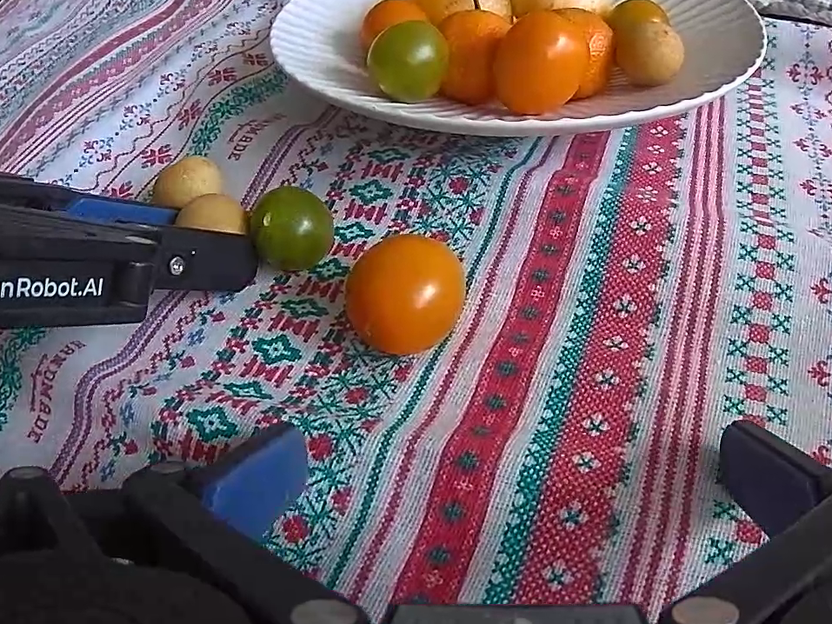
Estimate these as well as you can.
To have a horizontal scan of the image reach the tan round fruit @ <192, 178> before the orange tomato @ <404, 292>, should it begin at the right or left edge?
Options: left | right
left
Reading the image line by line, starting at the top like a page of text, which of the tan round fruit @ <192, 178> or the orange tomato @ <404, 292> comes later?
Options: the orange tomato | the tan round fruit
the orange tomato
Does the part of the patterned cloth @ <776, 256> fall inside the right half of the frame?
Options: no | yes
yes
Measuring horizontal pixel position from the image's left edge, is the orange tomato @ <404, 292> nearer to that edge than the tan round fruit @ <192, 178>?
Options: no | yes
no
